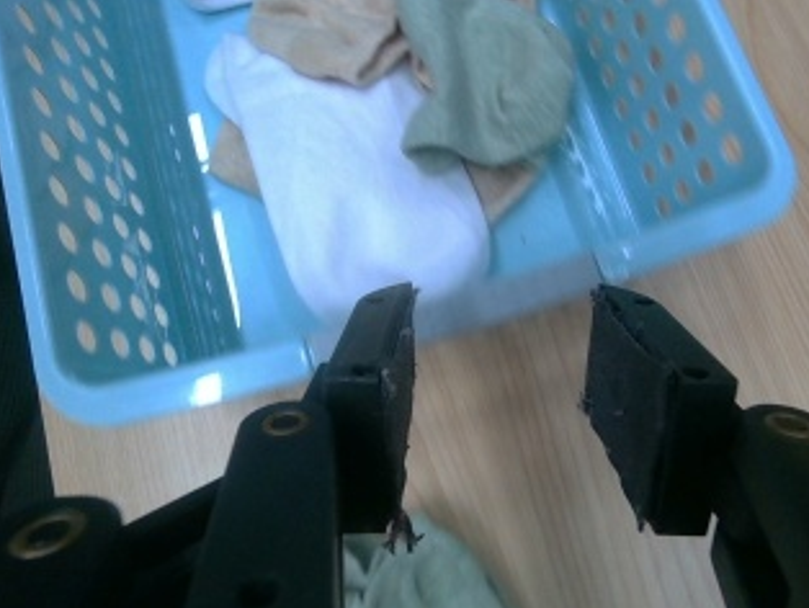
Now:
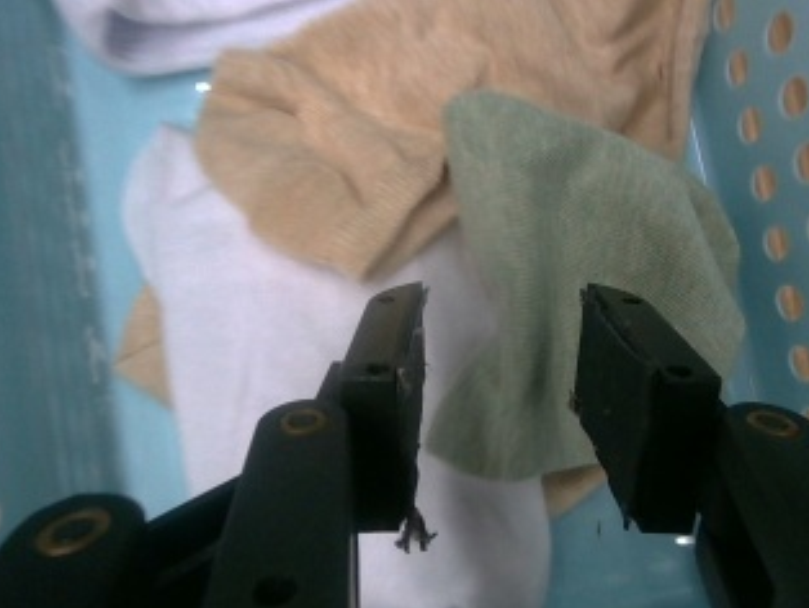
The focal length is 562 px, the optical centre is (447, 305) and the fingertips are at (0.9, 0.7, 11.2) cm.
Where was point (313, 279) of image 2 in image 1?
[327, 86]
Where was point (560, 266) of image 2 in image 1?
[467, 60]
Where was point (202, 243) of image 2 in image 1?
[260, 80]
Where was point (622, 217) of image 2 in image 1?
[497, 29]
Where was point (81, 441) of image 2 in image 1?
[189, 220]
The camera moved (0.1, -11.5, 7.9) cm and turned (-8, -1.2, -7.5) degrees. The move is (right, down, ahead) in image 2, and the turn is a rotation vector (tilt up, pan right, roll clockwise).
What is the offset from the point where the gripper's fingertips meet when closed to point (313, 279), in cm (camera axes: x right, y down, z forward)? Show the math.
Match in image 1: (327, 86)
Lens distortion: small
Corrected for the turn = (327, 86) rotated by (8, 1.2, 7.5) degrees = (368, -23)
Disparity in y = -23 - 279 = -302 px
Pixels from centre = -23 - 305 = -328 px
Depth = (focal length * move down - pixels from centre * move ahead) / disparity = (562 * (-11.5) - (-328) * 7.9) / (-302) = (-6463 - (-2591.2)) / (-302) = -3871.8 / (-302) = 12.8 cm
Right of the camera = (x - centre x) * depth / focal length = (313 - 447) * 12.8 / 562 = -3.1 cm
Down from the camera = (y - centre y) * depth / focal length = (279 - 305) * 12.8 / 562 = -0.6 cm
Offset = (right, down, depth) - fingertips = (-3.1, -0.6, 12.8) - (0.9, 0.7, 11.2) = (-4.0, -1.3, 1.6) cm
Between the fingers? no
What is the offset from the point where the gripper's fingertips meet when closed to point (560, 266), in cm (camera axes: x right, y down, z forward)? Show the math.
Match in image 1: (467, 60)
Lens distortion: small
Corrected for the turn = (467, 60) rotated by (8, 1.2, 7.5) degrees = (520, -34)
Disparity in y = -34 - 266 = -300 px
Pixels from centre = -34 - 305 = -339 px
Depth = (focal length * move down - pixels from centre * move ahead) / disparity = (562 * (-11.5) - (-339) * 7.9) / (-300) = (-6463 - (-2678.1)) / (-300) = -3784.9 / (-300) = 12.6 cm
Right of the camera = (x - centre x) * depth / focal length = (560 - 447) * 12.6 / 562 = 2.5 cm
Down from the camera = (y - centre y) * depth / focal length = (266 - 305) * 12.6 / 562 = -0.9 cm
Offset = (right, down, depth) - fingertips = (2.5, -0.9, 12.6) - (0.9, 0.7, 11.2) = (1.6, -1.6, 1.4) cm
Between the fingers? no
